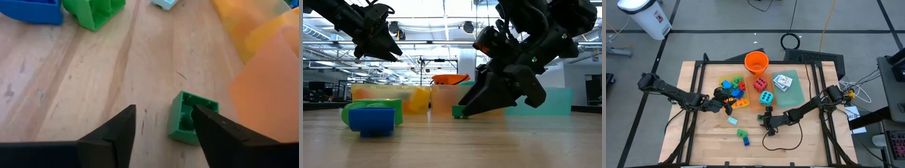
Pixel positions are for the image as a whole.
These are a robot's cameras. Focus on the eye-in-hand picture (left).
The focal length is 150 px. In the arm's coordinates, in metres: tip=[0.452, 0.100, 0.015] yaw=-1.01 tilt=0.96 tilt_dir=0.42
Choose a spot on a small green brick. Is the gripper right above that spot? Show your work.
Small green brick: at (192, 116)
Spot straight below the gripper: (159, 118)
Error right in the image ≈ 0.017 m
Error up in the image ≈ -0.006 m
Image right, in the arm's axes = (cos(yaw), sin(yaw)) = (cos(-1.01), sin(-1.01)) = (0.532, -0.847)
Image up, in the arm's axes = (-sin(yaw), cos(yaw)) = (0.847, 0.532)
Move = error right * image right + error up * image up = 0.017 * (0.532, -0.847) + (-0.006) * (0.847, 0.532) = (0.004, -0.018) m
Target = tip + move = (0.452, 0.100) + (0.004, -0.018) = (0.456, 0.082) m
Length of the move = sqrt(0.004^2 + (-0.018)^2) = 0.018 m
Lined up (within 0.02 m)? 0.018 < 0.02, so yes
